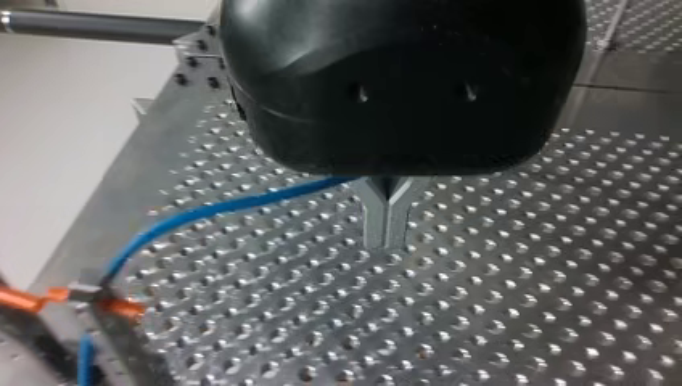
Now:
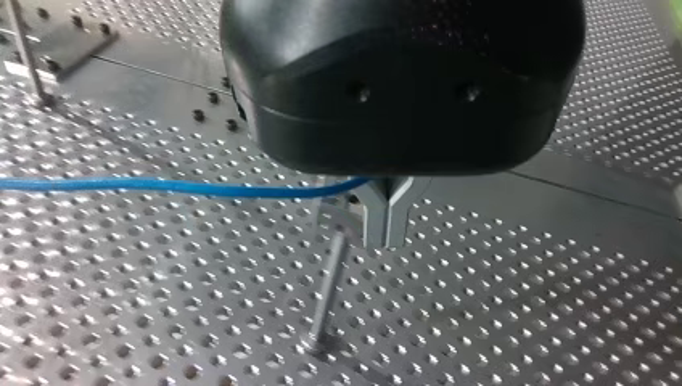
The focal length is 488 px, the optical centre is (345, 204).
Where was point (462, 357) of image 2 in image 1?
out of view
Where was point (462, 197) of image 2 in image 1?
out of view
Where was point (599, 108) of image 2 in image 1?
out of view
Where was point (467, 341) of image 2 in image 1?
out of view
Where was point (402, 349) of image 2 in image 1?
out of view
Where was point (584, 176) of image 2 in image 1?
out of view
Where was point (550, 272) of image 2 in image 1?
out of view
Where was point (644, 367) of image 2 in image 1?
out of view
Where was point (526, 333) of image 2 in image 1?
out of view
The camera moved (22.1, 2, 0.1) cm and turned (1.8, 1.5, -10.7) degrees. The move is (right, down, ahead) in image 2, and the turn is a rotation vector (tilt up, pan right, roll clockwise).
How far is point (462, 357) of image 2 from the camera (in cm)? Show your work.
Match in image 1: out of view, so can't triangulate
Depth ≈ 30.4 cm
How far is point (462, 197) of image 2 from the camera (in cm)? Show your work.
Match in image 1: out of view, so can't triangulate
Depth ≈ 41.0 cm
